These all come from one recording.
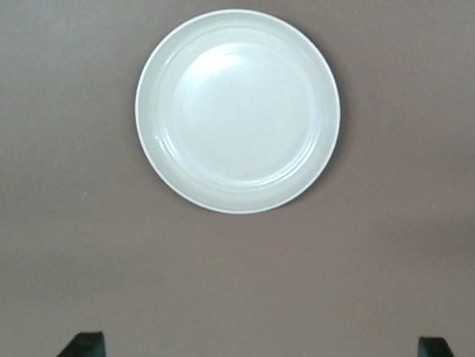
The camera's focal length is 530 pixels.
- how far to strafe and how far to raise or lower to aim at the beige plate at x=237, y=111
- 4.9 centimeters to the left, 5.9 centimeters up
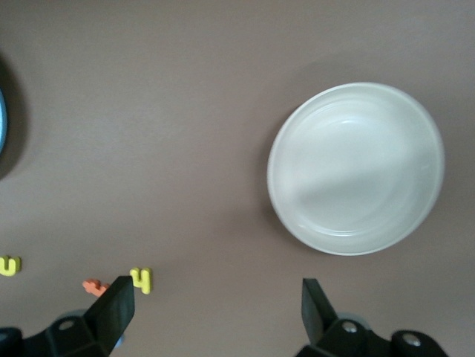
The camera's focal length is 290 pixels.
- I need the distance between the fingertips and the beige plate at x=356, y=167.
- roughly 24.5 centimeters
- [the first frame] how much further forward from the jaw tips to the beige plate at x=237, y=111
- roughly 37.7 centimeters
